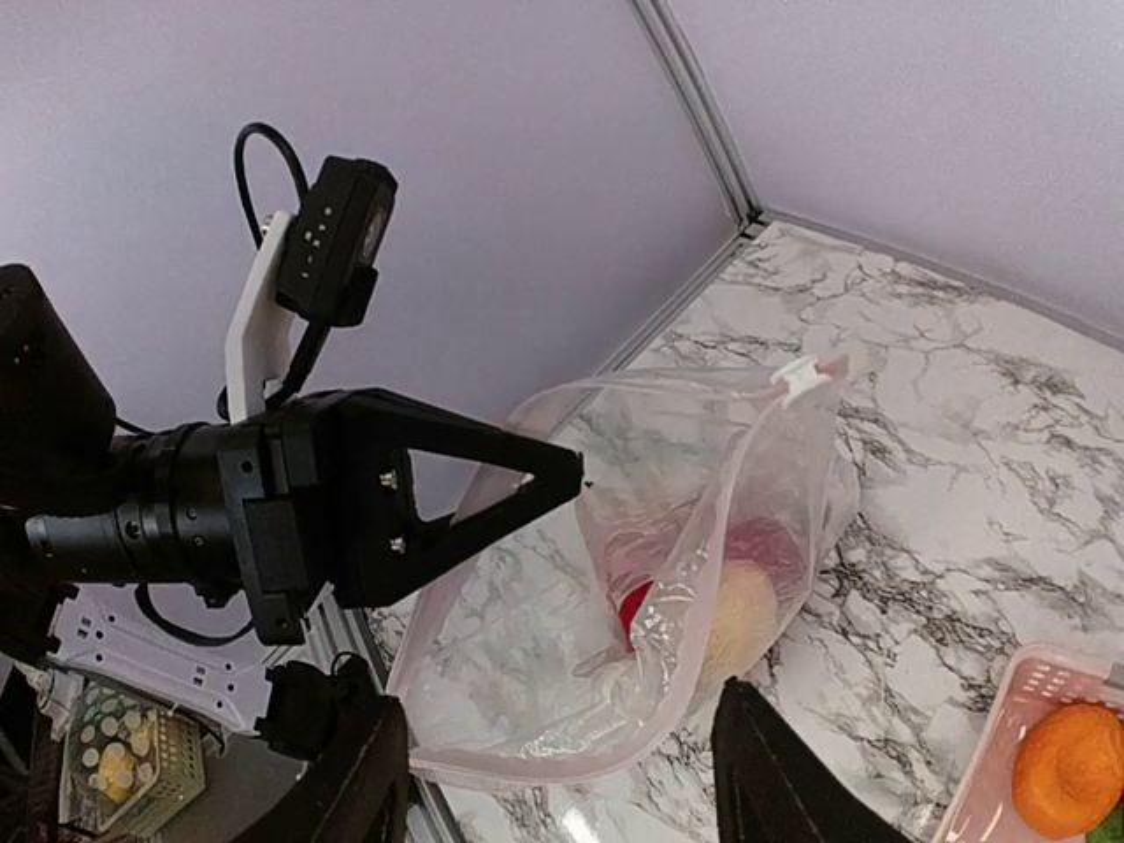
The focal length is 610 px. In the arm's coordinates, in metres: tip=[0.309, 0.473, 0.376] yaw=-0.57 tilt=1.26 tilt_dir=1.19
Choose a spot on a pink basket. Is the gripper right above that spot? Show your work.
Pink basket: pixel (1047, 677)
Going straight down, the gripper lands at: (820, 811)
Error right in the image ≈ 0.161 m
Error up in the image ≈ 0.032 m
Image right, in the arm's axes = (cos(yaw), sin(yaw)) = (cos(-0.57), sin(-0.57)) = (0.842, -0.540)
Image up, in the arm's axes = (-sin(yaw), cos(yaw)) = (0.540, 0.842)
Move = error right * image right + error up * image up = 0.161 * (0.842, -0.540) + 0.032 * (0.540, 0.842) = (0.153, -0.060) m
Target = tip + move = (0.309, 0.473) + (0.153, -0.060) = (0.462, 0.413) m
Length of the move = sqrt(0.153^2 + (-0.060)^2) = 0.164 m
Lined up (within 0.02 m)? 0.164 >= 0.02, so no
